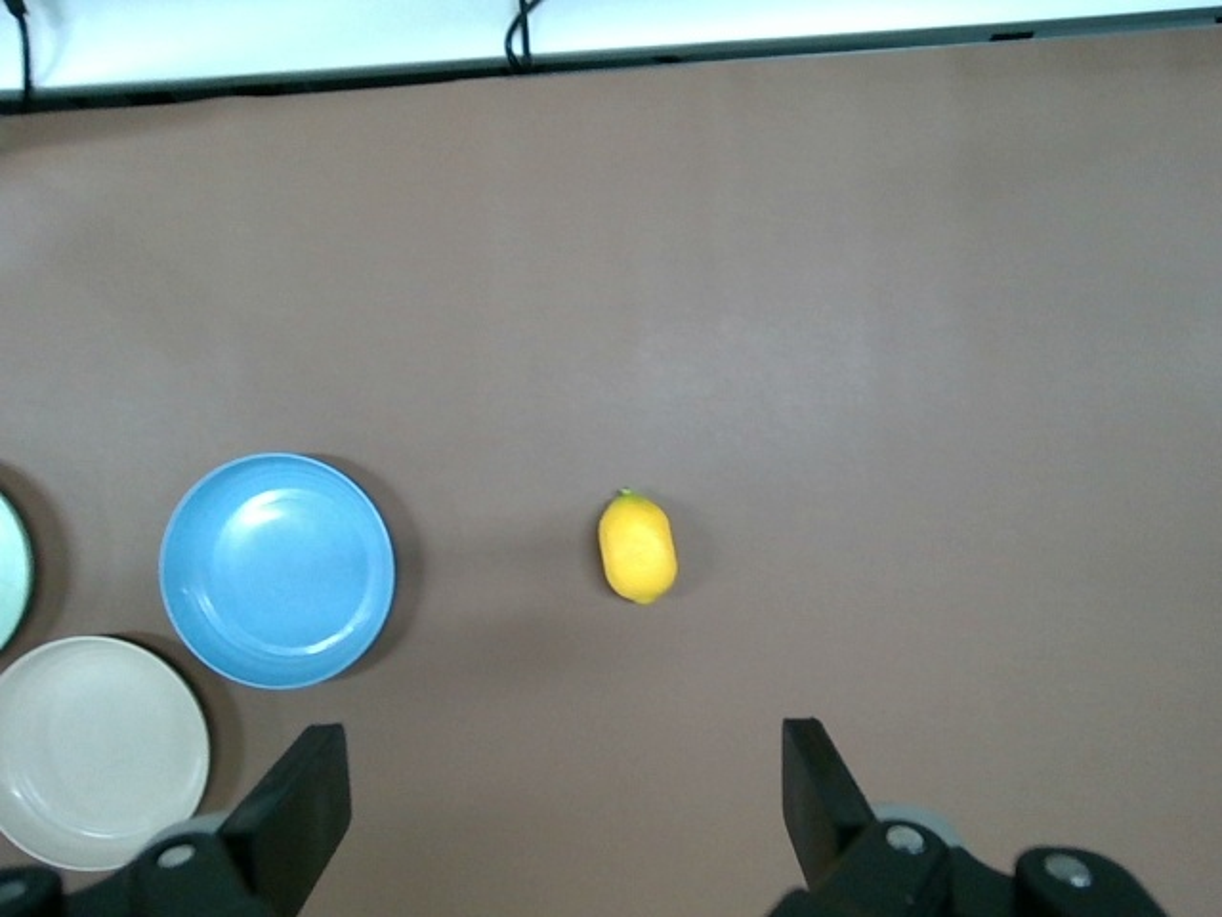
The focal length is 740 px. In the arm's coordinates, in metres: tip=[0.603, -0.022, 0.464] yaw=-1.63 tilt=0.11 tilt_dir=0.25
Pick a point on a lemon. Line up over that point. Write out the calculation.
Lemon: pixel (634, 526)
Where the gripper would land: (614, 529)
Offset right in the image ≈ 0.016 m
Offset up in the image ≈ 0.004 m
Image right, in the arm's axes = (cos(yaw), sin(yaw)) = (cos(-1.63), sin(-1.63)) = (-0.059, -0.998)
Image up, in the arm's axes = (-sin(yaw), cos(yaw)) = (0.998, -0.059)
Move = offset right * image right + offset up * image up = 0.016 * (-0.059, -0.998) + 0.004 * (0.998, -0.059) = (0.003, -0.016) m
Target = tip + move = (0.603, -0.022) + (0.003, -0.016) = (0.606, -0.038) m
Distance to move = sqrt(0.003^2 + (-0.016)^2) = 0.016 m
Lined up already (within 0.02 m)? 0.016 < 0.02, so yes
